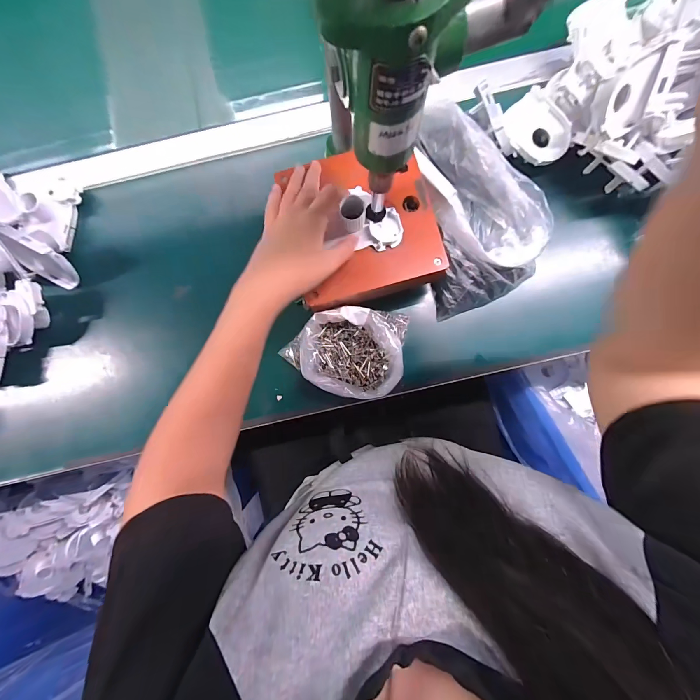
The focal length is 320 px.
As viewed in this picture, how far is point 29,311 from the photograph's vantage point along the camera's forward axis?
0.36 m

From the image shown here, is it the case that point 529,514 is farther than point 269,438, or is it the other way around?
point 269,438

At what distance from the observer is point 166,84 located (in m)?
0.42

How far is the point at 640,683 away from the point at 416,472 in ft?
0.61

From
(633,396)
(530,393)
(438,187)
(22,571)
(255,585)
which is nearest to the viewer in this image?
(255,585)

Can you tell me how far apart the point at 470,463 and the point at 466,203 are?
312 mm

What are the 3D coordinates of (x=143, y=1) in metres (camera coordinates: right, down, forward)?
(-0.276, -0.467, 0.427)

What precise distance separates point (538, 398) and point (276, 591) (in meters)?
0.48

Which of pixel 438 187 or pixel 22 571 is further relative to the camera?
pixel 22 571

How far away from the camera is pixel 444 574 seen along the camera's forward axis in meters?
0.22

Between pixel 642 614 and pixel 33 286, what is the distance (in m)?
0.58

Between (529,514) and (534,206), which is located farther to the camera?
(534,206)

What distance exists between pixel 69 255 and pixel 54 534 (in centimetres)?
58.1

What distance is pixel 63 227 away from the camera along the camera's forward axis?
1.328 feet

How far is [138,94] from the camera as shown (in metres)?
0.42

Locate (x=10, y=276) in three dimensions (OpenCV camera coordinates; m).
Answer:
(-0.430, -0.093, 0.404)

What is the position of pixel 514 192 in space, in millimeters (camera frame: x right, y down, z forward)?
(191, -182, 369)

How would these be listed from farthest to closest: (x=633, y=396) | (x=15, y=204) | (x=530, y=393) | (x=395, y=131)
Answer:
(x=530, y=393) > (x=15, y=204) > (x=633, y=396) > (x=395, y=131)

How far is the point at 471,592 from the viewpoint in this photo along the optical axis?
20.3 cm

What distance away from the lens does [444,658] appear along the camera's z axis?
6.92 inches

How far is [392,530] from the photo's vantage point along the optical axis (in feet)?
0.88

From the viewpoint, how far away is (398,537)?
0.26 meters

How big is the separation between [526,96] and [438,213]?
191mm
